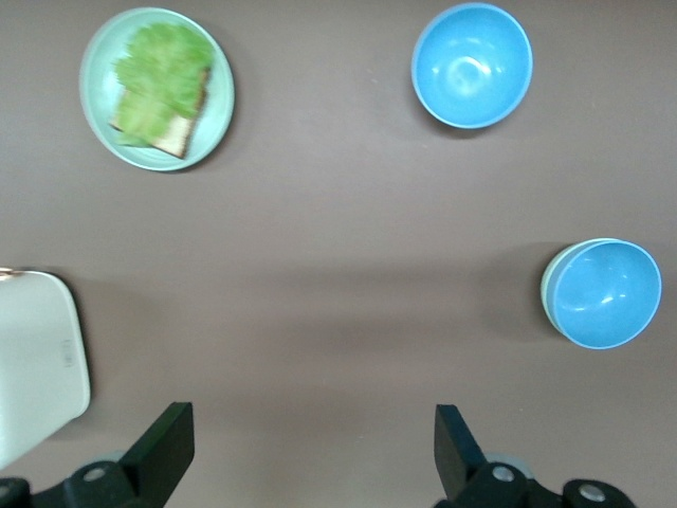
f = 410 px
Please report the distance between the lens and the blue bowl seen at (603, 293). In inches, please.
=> 20.9 inches
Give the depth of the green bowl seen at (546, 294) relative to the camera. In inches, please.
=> 20.0 inches
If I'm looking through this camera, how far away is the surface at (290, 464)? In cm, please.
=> 61.9 centimetres
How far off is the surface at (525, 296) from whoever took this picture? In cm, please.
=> 55.0 centimetres
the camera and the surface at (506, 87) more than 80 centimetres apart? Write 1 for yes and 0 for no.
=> 0
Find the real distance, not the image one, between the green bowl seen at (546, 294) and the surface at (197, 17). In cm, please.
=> 56.6 centimetres
